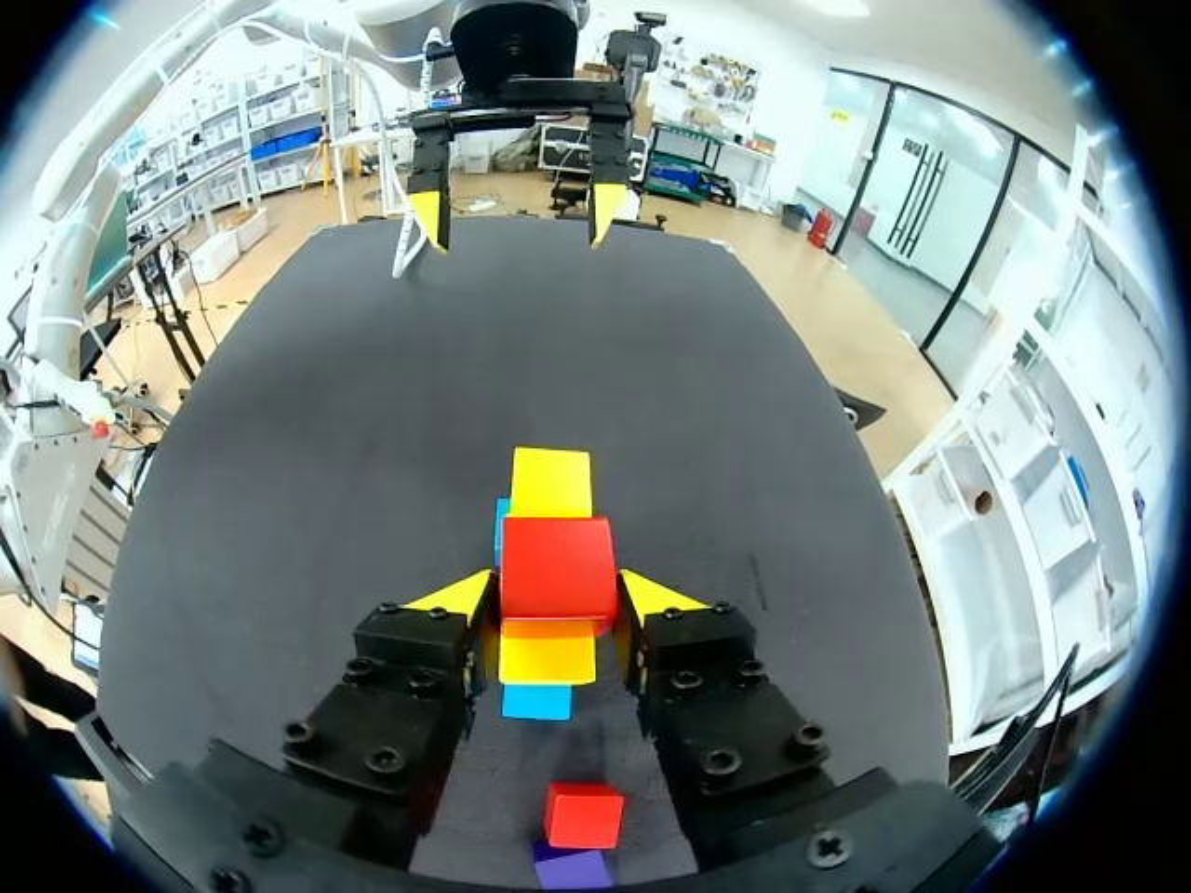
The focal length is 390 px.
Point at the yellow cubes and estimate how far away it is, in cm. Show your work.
Location: (551, 480)
Edge pixels: (512, 481), (592, 485)
Size in pixels = √((592 - 512)² + (485 - 481)²) = 80 px
Actual size ≈ 3.1 cm
Distance = focal length × actual size / size in pixels = 390 × 3.1 / 80 = 15.1 cm
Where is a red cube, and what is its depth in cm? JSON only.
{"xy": [555, 568], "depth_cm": 10.4}
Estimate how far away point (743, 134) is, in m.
3.179
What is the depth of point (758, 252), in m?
2.796
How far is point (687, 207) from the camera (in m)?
3.259
